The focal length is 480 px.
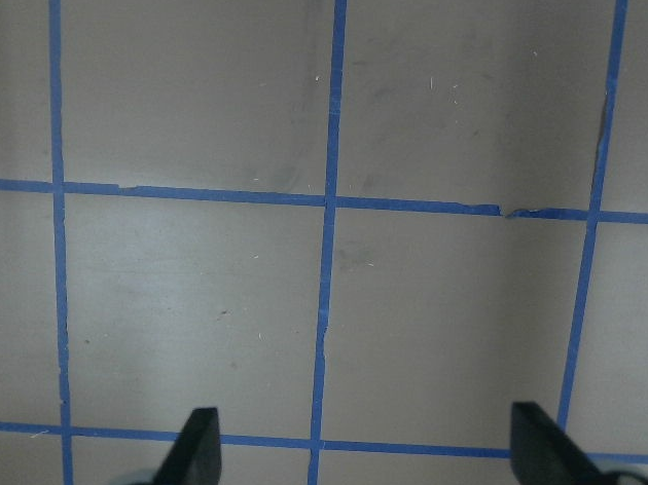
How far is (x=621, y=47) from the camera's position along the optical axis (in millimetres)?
406

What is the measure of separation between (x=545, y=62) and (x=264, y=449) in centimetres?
44.1

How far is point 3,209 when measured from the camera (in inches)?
17.04

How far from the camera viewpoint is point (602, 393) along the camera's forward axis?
1.501ft

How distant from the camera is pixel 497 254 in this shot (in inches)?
17.17

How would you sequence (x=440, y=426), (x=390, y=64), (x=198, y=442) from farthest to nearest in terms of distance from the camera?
1. (x=440, y=426)
2. (x=390, y=64)
3. (x=198, y=442)

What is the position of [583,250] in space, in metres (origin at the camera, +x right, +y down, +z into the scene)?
(0.237, 0.007, 0.435)

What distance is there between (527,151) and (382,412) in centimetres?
27.8

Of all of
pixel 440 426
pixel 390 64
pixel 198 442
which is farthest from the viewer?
pixel 440 426

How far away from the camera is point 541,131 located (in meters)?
0.418

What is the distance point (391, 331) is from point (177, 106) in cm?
28.0

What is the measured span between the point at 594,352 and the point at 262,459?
13.25 inches

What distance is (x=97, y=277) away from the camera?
0.442 meters

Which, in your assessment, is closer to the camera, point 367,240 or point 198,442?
point 198,442

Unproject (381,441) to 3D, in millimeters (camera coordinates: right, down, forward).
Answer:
(56, 195, 467)

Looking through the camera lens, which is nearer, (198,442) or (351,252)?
(198,442)

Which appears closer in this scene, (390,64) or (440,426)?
(390,64)

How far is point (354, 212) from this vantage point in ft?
1.413

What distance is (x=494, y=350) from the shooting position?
0.451 meters

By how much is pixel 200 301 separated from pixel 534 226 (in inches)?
12.36

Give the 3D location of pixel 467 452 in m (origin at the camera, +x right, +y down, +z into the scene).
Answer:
(0.141, 0.207, 0.468)

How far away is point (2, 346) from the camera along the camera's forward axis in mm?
454

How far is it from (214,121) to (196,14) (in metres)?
0.089
